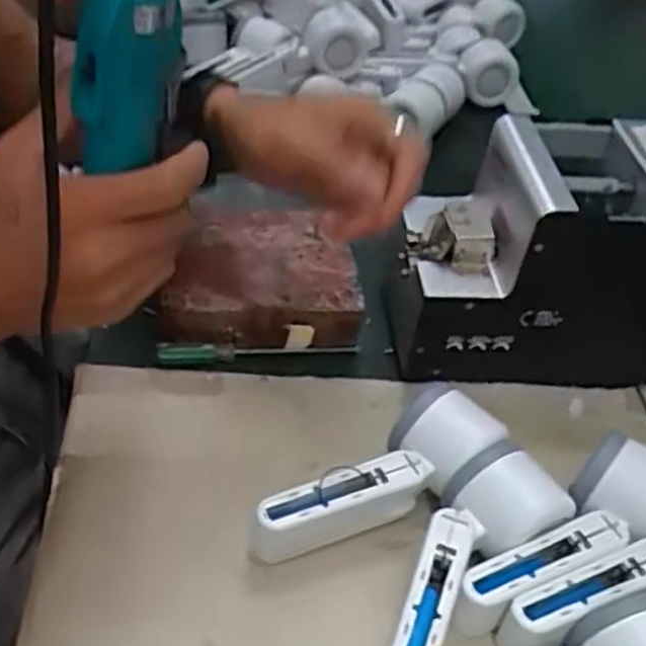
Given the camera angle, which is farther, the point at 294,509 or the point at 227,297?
the point at 227,297

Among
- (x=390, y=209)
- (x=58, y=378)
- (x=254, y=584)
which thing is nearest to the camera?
(x=254, y=584)

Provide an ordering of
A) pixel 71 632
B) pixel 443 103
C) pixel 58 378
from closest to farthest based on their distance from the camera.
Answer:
pixel 71 632 → pixel 58 378 → pixel 443 103

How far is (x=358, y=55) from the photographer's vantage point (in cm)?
80.8

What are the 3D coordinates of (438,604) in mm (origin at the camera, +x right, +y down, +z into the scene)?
(59, 143, 381)

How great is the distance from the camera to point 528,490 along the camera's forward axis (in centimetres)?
43.6

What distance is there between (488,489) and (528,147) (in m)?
0.23

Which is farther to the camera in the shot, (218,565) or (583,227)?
(583,227)

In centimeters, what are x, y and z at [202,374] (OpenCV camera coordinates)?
(-8.6, 3.7, 53.5)

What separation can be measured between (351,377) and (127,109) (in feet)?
0.86

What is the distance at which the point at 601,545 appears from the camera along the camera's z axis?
1.382ft

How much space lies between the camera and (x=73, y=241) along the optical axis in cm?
36.7

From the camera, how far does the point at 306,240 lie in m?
0.61

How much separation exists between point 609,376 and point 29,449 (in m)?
0.46

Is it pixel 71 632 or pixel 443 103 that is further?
pixel 443 103

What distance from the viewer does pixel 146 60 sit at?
0.35 m

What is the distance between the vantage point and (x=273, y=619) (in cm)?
40.3

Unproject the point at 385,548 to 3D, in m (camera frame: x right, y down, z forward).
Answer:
(0.037, 0.136, 0.454)

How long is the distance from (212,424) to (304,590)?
13.3cm

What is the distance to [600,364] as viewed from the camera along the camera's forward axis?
0.55 metres

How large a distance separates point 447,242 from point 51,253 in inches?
10.41

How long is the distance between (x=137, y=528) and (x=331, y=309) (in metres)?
0.21

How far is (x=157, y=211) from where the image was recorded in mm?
381
